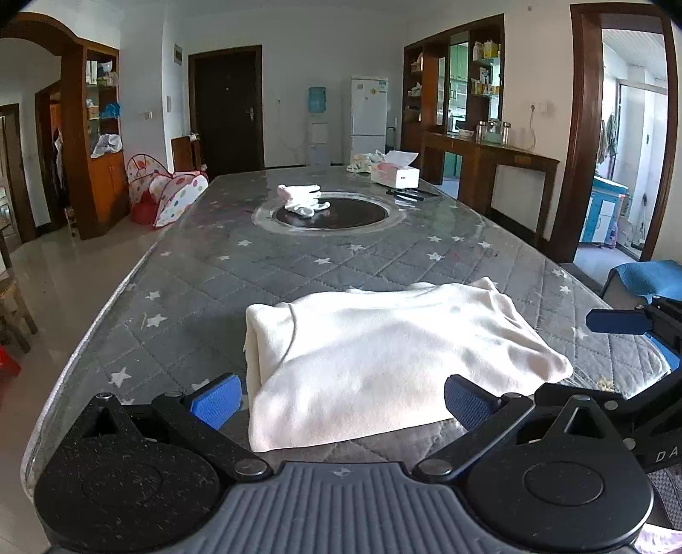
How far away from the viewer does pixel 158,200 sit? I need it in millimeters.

2661 millimeters

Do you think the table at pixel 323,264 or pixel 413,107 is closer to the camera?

the table at pixel 323,264

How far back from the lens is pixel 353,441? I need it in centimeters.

20.0 centimeters

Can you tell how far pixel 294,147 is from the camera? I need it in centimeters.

408.0 centimeters

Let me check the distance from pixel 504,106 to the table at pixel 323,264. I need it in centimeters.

269.7 centimeters

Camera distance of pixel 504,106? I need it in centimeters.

207.8 centimeters

